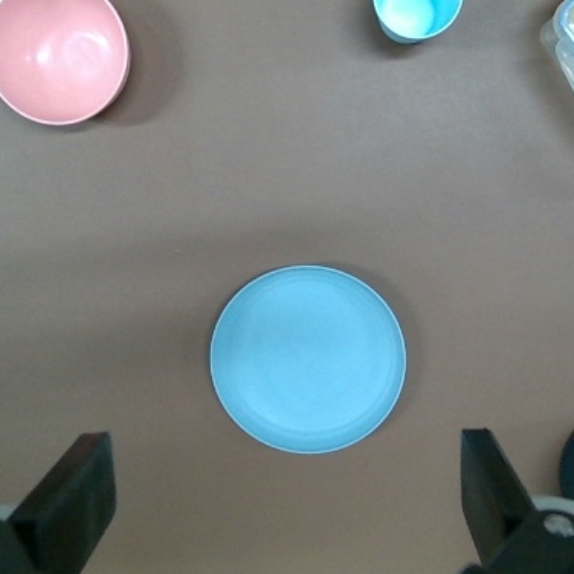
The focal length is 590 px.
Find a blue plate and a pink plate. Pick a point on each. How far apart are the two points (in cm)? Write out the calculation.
Blue plate: pixel (306, 351), depth ≈ 62.1 cm
Pink plate: pixel (55, 41), depth ≈ 57.9 cm
Difference in the image plane ≈ 39.9 cm
Depth difference = 62.1 - 57.9 = 4.2 cm
Total distance = sqrt(difference in the image plane^2 + depth difference^2) = sqrt(39.9^2 + 4.2^2) = 40.1 cm
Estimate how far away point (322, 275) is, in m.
0.61
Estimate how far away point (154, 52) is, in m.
0.59
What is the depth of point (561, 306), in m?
0.61
